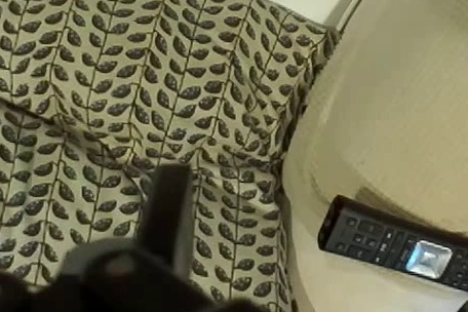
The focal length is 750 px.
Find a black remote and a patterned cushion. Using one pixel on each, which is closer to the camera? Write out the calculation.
Black remote: pixel (369, 236), depth ≈ 64.9 cm
Patterned cushion: pixel (105, 69), depth ≈ 73.6 cm
Depths: 64.9 < 73.6
Answer: black remote
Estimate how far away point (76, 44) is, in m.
0.743
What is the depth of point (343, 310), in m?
0.714
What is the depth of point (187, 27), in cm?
77.0
